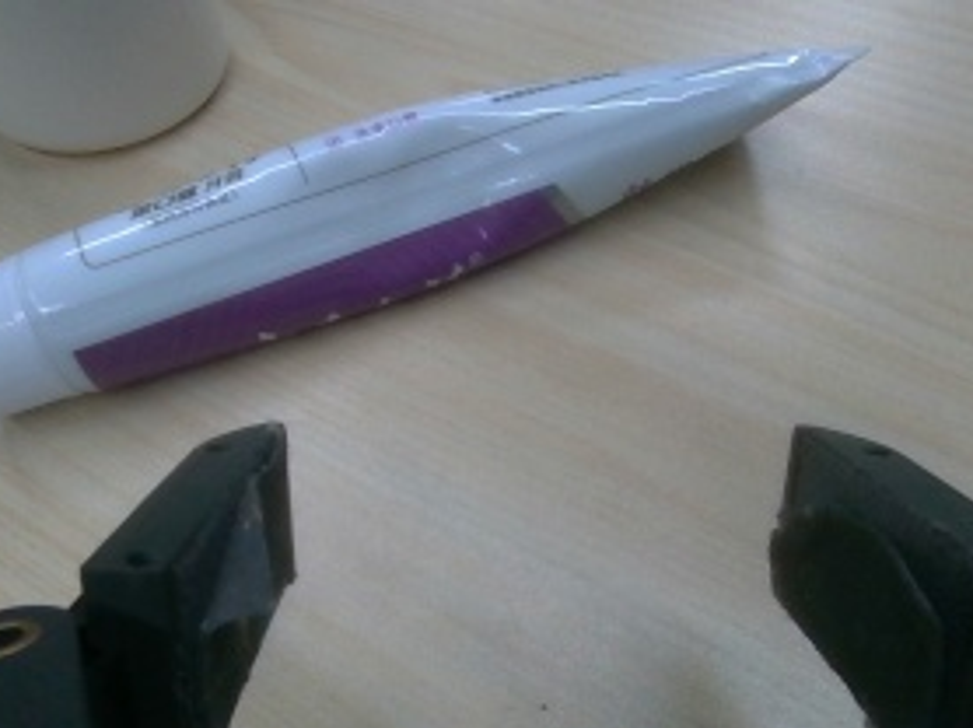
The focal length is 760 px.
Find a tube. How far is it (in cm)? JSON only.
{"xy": [348, 218], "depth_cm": 15.2}
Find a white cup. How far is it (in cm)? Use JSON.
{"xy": [82, 75], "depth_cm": 17.9}
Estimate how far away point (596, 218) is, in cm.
18.1
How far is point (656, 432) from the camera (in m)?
0.149
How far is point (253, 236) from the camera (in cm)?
14.7
